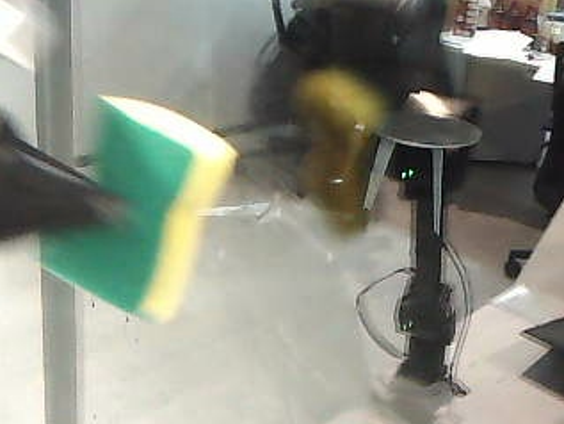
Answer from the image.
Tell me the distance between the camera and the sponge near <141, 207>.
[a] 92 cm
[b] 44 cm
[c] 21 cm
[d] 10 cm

[b] 44 cm

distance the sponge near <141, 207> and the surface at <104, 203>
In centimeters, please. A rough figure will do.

2 cm

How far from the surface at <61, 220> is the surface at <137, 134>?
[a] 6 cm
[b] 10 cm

[a] 6 cm

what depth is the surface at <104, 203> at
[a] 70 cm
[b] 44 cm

[b] 44 cm

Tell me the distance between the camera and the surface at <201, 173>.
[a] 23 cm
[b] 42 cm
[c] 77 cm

[b] 42 cm

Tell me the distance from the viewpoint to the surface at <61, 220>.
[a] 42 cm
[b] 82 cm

[a] 42 cm

